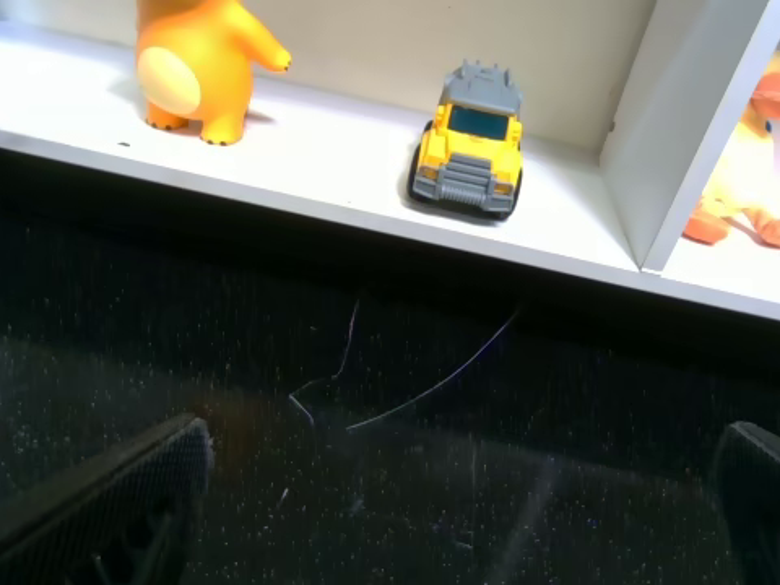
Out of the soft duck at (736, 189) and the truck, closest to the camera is the truck.
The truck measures 5.2cm across.
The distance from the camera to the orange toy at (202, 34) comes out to 28.6cm.
